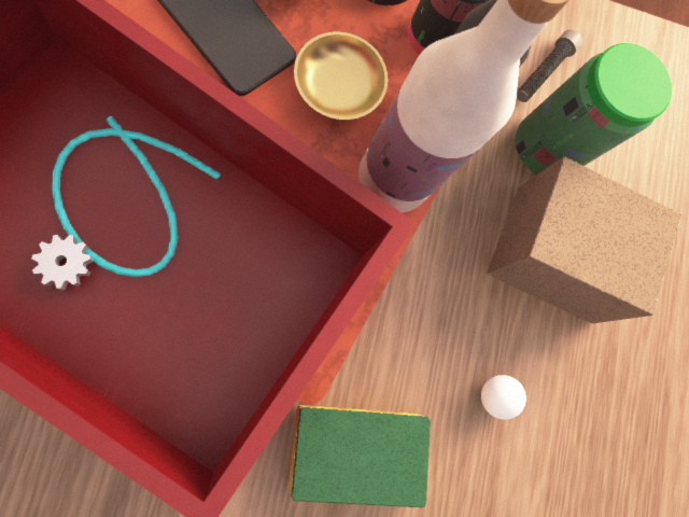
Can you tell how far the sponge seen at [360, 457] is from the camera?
48.4 centimetres
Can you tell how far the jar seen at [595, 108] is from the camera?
47.9 centimetres
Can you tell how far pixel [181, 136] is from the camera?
54.3 centimetres
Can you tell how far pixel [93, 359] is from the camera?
49.3 centimetres
